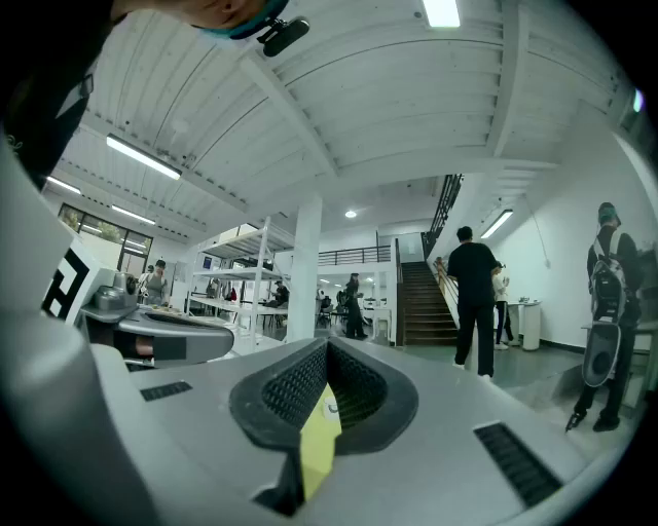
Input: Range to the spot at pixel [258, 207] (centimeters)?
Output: It's 265.8 centimeters away.
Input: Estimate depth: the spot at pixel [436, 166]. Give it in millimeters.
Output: Maybe 1426 millimeters.
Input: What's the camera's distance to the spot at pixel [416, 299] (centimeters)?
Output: Estimated at 396.1 centimeters.
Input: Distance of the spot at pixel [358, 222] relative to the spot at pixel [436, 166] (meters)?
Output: Somewhere around 6.187 meters.
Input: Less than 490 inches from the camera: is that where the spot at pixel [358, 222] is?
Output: yes
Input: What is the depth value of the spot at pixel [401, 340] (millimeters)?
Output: The depth is 2724 millimeters.
